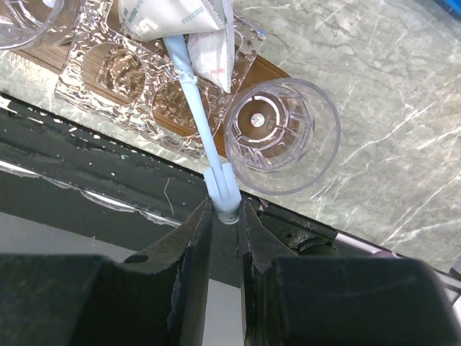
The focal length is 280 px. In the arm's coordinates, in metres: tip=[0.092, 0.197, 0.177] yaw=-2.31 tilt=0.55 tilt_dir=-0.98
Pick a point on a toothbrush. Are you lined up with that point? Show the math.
Toothbrush: at (220, 178)
Spot straight below the gripper: (210, 136)
Offset right in the image ~ -0.002 m
Offset up in the image ~ 0.016 m (as if seen from straight overhead; perspective puts the point's pixel below the landing spot)
Image right, in the arm's axes = (cos(yaw), sin(yaw)) = (cos(-2.31), sin(-2.31)) = (-0.674, -0.739)
Image up, in the arm's axes = (-sin(yaw), cos(yaw)) = (0.739, -0.674)
Move = offset right * image right + offset up * image up = -0.002 * (-0.674, -0.739) + 0.016 * (0.739, -0.674) = (0.013, -0.009) m
New position = tip + move = (0.092, 0.197) + (0.013, -0.009) = (0.105, 0.188) m
Distance to move = sqrt(0.013**2 + (-0.009)**2) = 0.016 m
Lined up (within 0.02 m)? 0.016 < 0.02, so yes
